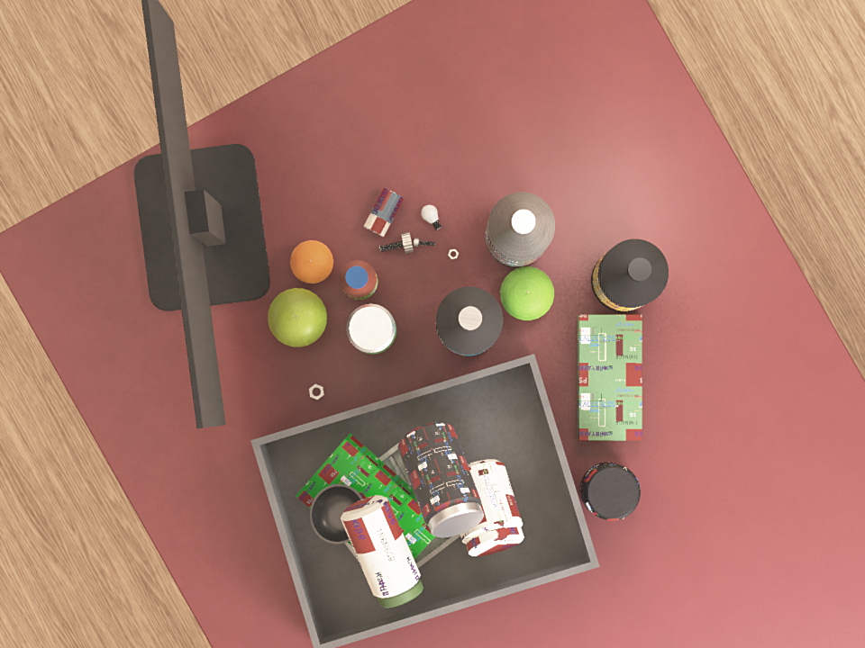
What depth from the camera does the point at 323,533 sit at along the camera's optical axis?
353.6 centimetres

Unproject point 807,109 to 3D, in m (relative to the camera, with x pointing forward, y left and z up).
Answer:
(4.424, -0.640, 0.366)

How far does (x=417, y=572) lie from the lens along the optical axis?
3.485 m

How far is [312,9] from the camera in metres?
4.430

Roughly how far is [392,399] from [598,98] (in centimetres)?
52.3

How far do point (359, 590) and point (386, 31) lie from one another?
78.4cm

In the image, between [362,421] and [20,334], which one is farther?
[20,334]

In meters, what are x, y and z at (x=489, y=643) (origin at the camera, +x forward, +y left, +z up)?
(3.610, -0.080, -0.444)

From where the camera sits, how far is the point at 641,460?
11.866 feet

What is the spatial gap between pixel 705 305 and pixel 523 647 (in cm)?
54.0

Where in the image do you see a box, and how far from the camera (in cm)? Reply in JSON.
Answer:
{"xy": [609, 377], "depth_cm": 358.2}

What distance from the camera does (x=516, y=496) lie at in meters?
3.613

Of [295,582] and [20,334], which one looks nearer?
[295,582]

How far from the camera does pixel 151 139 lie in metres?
4.424

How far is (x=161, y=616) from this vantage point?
4400 mm

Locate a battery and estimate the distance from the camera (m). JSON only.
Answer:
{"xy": [384, 212], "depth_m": 3.594}

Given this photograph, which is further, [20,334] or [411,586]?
[20,334]

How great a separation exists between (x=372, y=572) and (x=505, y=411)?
1.041 ft

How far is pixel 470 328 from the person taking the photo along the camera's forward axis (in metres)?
3.311
